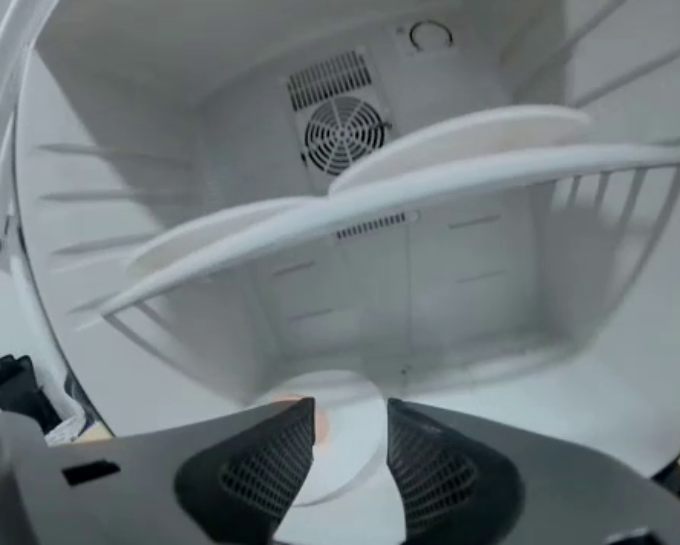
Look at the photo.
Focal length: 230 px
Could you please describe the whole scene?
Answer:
A gripper with two dark, textured fingers reaches towards the inside of a white, fridge-like compartment, with a round white object between its fingertips. A white shelf crosses the compartment and holds two white, rounded, plate-like objects. On the back wall there is a round vent grille, and ridges run along the side walls.
What's the distance from my viewpoint to the white plate at 333,461?
Answer:
0.149 m.
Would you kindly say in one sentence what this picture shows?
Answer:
The picture shows a gripper in front of the white interior of what looks like a refrigerator, with plate-like objects on a shelf and a round white object near the gripper's fingertips.
